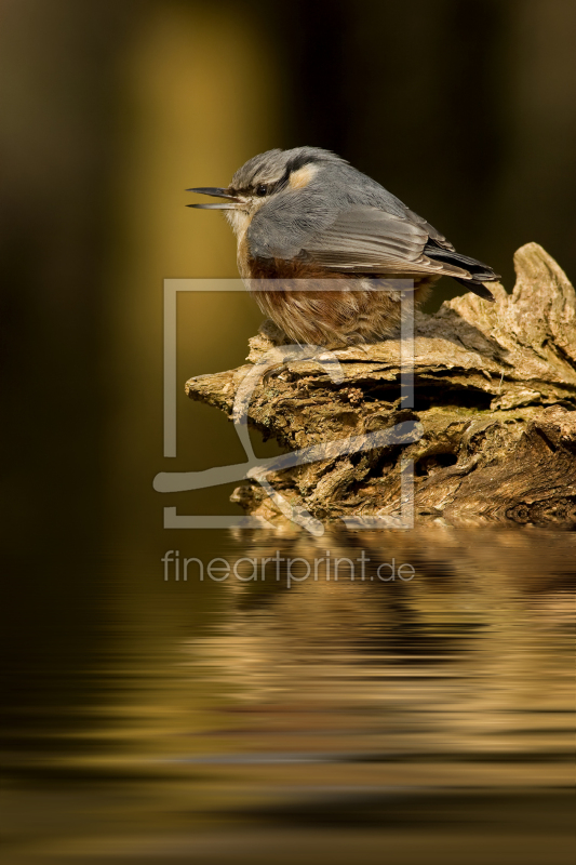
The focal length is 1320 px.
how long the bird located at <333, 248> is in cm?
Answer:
roughly 12.8 centimetres
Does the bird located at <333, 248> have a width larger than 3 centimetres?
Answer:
yep
